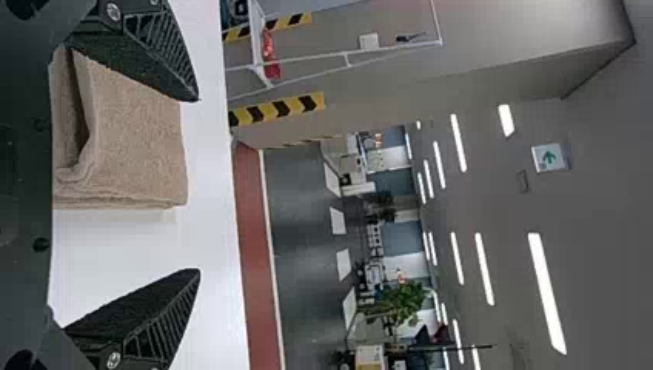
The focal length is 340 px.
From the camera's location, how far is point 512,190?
4.229 metres

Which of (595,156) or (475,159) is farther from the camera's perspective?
(475,159)

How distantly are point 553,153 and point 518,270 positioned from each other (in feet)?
7.376

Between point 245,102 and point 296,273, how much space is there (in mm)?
2264

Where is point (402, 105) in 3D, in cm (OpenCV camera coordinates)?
(53.3, -58.4, 250.4)

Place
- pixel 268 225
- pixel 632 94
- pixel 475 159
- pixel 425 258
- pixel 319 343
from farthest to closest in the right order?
pixel 425 258 > pixel 475 159 > pixel 319 343 > pixel 268 225 > pixel 632 94

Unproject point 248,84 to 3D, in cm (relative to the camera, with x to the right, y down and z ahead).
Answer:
(-57.6, -69.3, 232.4)

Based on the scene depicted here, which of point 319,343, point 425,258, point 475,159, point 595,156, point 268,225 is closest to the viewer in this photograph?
point 595,156

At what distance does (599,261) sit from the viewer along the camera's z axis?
2644 mm

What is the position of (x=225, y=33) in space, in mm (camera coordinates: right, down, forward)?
(-784, -1113, 2463)

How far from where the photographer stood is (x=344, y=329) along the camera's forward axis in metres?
6.169

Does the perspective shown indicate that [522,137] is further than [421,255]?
No

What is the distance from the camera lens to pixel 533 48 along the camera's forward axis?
2054 mm

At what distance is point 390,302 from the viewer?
28.345ft

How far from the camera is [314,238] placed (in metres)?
5.156

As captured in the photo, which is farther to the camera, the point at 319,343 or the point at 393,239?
the point at 393,239

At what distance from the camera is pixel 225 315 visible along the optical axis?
556mm

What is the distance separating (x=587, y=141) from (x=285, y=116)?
2.306 metres

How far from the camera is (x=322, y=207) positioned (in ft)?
20.074

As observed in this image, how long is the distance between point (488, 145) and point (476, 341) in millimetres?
5136

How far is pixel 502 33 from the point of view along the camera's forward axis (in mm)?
2102

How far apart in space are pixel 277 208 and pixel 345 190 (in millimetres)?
5675

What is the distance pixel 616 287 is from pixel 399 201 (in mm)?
8005
